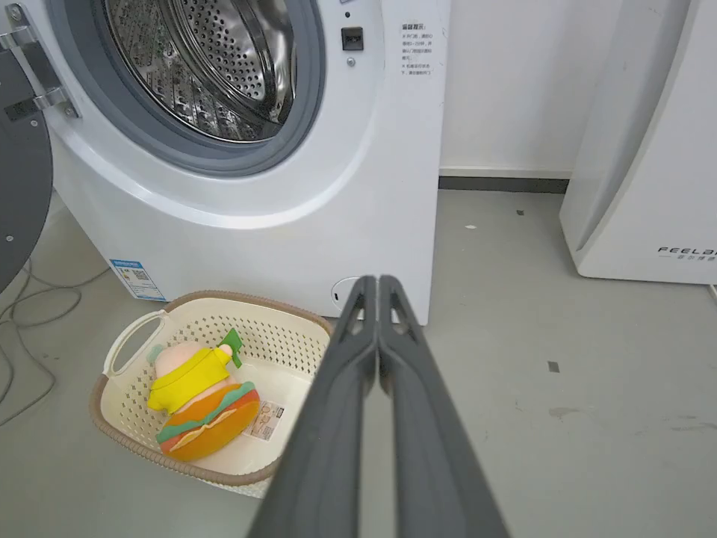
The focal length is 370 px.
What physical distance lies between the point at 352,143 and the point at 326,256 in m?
0.187

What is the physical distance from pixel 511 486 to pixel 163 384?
502mm

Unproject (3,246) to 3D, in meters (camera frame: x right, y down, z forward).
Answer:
(-0.458, -0.029, 0.470)

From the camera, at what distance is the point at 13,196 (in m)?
0.461

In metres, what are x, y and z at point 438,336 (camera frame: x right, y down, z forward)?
(0.148, 0.123, 0.672)

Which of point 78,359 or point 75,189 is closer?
point 75,189

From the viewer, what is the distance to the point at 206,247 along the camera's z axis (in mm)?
617

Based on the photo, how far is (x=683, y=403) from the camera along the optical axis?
532 millimetres

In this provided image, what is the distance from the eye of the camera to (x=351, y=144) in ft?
1.502

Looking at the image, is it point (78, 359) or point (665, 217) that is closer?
point (665, 217)

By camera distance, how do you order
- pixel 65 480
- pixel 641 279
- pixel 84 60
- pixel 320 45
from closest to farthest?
1. pixel 320 45
2. pixel 84 60
3. pixel 65 480
4. pixel 641 279

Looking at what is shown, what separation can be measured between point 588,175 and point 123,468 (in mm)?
939

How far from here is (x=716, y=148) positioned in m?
0.487

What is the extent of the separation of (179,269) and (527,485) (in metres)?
0.653

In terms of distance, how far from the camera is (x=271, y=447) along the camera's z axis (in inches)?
21.56

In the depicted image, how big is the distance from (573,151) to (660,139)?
1.293 ft

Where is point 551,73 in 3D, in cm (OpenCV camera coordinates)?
(41.5, -42.1, 76.0)

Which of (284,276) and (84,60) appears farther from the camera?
(284,276)

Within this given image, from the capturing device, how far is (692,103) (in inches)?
17.98

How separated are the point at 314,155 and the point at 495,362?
45.0 centimetres

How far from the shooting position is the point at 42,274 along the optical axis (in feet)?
3.028

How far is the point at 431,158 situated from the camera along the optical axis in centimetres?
43.1

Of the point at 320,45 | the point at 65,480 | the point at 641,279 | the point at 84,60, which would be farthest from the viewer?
the point at 641,279
